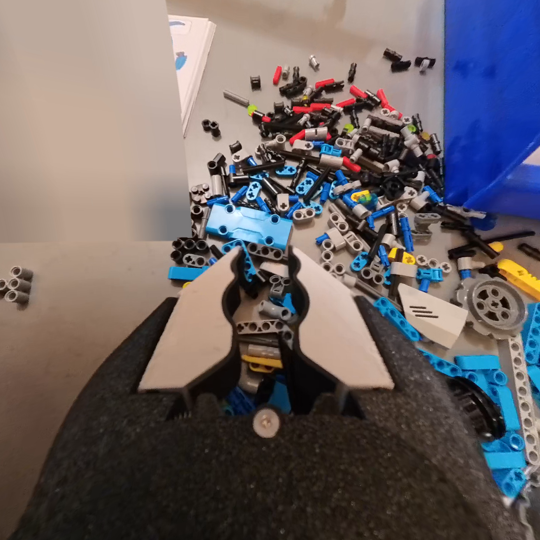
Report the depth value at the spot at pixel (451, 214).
0.165 meters.
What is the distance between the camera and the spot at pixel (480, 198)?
0.133 meters.
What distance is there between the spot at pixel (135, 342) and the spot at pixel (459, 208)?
0.209 meters.
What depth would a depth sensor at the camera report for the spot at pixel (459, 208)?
0.166 meters.
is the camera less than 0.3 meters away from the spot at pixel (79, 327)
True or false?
True.
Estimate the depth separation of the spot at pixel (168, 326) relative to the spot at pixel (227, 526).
0.042 meters.
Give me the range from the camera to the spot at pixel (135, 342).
0.075 meters.
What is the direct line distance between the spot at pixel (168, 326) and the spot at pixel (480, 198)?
0.173 meters.
